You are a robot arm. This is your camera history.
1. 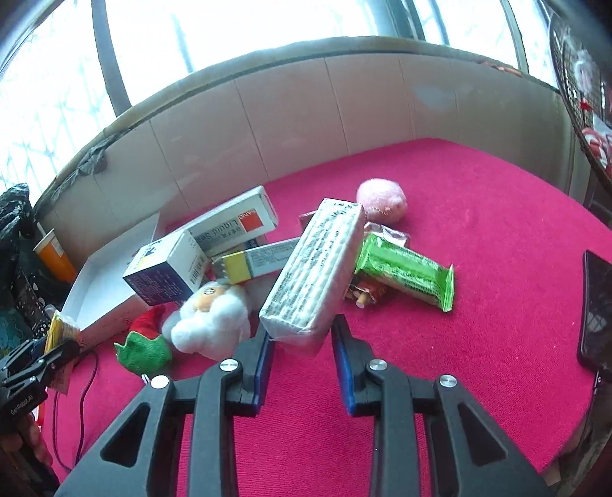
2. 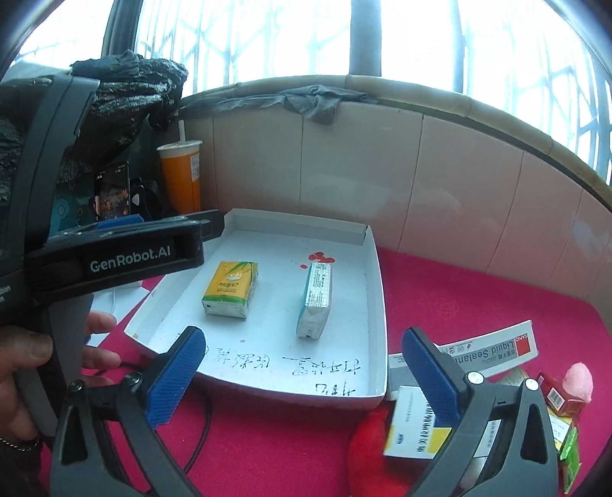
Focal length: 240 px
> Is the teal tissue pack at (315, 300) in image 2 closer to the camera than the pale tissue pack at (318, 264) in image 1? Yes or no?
No.
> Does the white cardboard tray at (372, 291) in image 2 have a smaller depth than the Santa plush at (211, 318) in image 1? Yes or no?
No.
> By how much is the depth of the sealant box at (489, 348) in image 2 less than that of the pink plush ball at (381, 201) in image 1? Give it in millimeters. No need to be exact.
89
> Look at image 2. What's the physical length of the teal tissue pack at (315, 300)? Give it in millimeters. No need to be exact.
85
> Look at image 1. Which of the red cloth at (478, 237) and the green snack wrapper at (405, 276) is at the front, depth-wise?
green snack wrapper
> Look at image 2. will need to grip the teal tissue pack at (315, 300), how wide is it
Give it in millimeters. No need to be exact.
27
